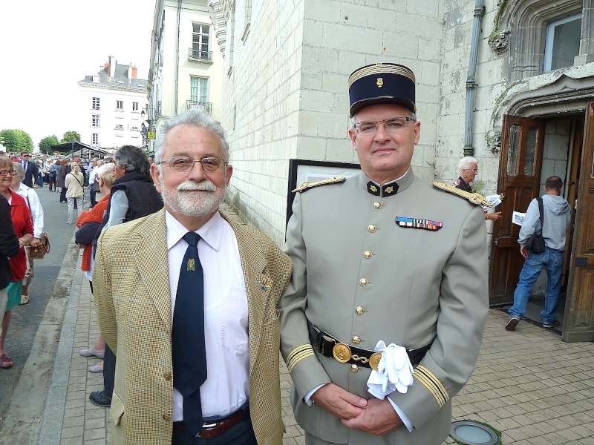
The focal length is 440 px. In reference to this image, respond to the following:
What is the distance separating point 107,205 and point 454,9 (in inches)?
210

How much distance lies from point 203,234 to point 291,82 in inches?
194

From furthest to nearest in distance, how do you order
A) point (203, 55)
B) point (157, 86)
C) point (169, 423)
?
point (157, 86)
point (203, 55)
point (169, 423)

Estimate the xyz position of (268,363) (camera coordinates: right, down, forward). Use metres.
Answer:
(-0.12, 0.57, 1.80)

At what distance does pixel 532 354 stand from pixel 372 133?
413 centimetres

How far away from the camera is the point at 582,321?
5.14 meters

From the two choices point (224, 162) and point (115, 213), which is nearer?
point (224, 162)

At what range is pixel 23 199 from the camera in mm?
4648

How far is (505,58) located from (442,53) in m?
0.98

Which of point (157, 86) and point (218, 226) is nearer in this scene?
point (218, 226)

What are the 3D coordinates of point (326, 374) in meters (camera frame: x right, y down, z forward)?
(0.12, 0.61, 1.79)

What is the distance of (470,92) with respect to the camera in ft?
19.8

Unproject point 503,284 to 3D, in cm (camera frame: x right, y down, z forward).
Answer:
(291, 87, 625)

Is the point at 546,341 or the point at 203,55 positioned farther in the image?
the point at 203,55

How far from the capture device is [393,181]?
187 cm

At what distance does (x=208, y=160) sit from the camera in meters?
1.82

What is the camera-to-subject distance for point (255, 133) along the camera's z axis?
32.4ft

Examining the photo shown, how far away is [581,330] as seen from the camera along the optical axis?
516cm

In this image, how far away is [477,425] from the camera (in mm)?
3172

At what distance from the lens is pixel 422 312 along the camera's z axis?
5.65 feet

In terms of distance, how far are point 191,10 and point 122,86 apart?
44752 millimetres

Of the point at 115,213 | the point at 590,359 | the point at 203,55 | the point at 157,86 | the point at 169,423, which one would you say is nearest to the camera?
the point at 169,423

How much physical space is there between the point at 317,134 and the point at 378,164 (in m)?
4.29
